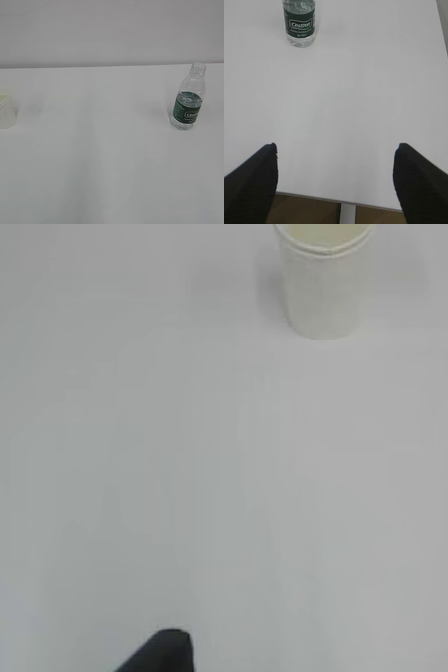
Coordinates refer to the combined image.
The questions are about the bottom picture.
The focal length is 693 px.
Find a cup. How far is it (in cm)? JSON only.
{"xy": [325, 260], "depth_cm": 44.0}
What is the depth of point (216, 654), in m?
0.38
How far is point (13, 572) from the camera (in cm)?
40.5
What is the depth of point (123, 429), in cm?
46.2
